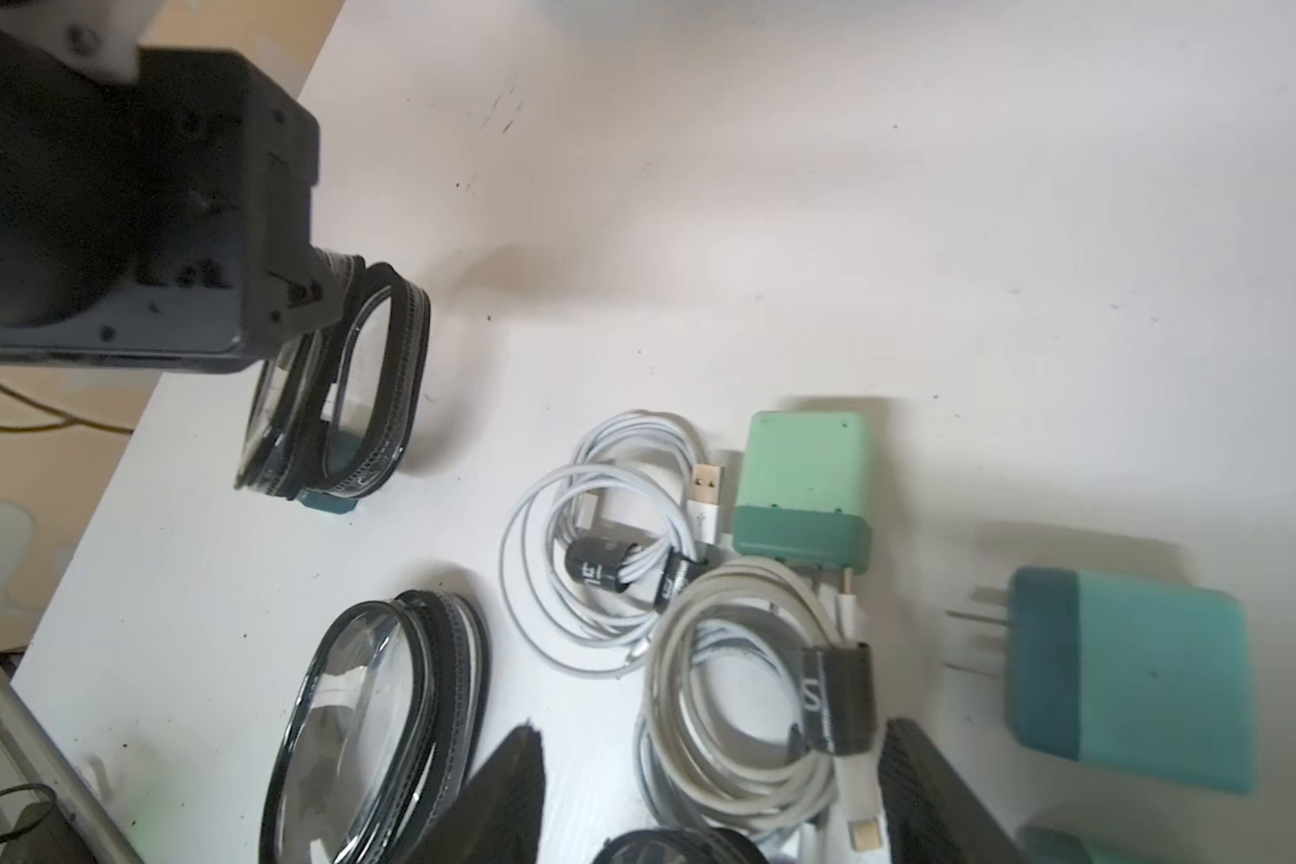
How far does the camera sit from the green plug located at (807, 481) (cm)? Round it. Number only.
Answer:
17
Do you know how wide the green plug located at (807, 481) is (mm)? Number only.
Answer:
40
